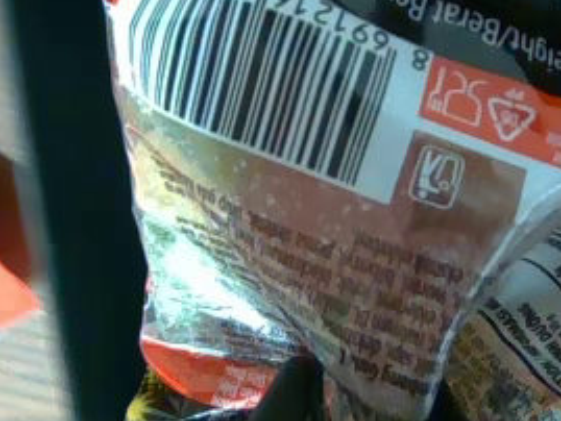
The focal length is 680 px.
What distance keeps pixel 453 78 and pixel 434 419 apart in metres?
0.036

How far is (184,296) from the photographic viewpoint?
0.083 metres

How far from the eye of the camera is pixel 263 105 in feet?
0.234

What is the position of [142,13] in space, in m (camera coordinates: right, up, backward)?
(-0.014, 0.021, -0.072)

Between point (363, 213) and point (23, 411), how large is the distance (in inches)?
10.43

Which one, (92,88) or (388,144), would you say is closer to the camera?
(388,144)

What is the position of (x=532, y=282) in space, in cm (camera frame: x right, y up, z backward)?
(3.2, -0.9, -8.3)

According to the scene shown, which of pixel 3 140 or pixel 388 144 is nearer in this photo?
pixel 388 144

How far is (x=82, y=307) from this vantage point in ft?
0.515

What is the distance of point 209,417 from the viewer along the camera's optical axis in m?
0.091

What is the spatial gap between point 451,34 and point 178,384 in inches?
2.20

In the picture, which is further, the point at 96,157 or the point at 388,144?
the point at 96,157

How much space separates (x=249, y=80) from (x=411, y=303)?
29 millimetres

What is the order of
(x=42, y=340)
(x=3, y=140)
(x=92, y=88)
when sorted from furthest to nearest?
(x=42, y=340) → (x=3, y=140) → (x=92, y=88)

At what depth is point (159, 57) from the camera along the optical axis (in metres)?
0.072

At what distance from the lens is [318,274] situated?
74 mm

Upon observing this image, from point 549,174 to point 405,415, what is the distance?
0.031 m

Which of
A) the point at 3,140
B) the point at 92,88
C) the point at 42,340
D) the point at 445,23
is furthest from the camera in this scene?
the point at 42,340

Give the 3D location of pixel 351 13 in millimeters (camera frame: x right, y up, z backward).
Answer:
(7, 20, -67)

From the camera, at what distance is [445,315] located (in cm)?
7.2

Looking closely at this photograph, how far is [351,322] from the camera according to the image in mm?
74

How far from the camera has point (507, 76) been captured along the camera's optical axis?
6.9cm

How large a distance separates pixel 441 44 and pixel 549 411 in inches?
1.92
